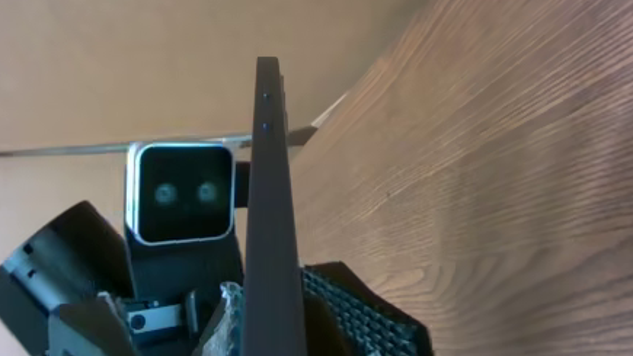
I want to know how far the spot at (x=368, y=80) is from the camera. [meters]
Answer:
The camera sees the spot at (x=368, y=80) at a depth of 0.605 meters.
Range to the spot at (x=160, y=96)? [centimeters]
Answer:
In this image, the depth of the spot at (x=160, y=96) is roughly 65.6 centimeters.
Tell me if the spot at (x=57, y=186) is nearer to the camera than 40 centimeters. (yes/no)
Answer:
no
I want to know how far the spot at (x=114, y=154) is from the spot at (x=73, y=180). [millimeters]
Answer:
Taking depth into account, the spot at (x=114, y=154) and the spot at (x=73, y=180) are 94 millimeters apart.
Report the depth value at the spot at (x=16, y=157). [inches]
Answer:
Seen from the camera, the spot at (x=16, y=157) lies at a depth of 35.0 inches.
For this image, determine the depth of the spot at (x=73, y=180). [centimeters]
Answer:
The range from the camera to the spot at (x=73, y=180) is 92.5 centimeters.
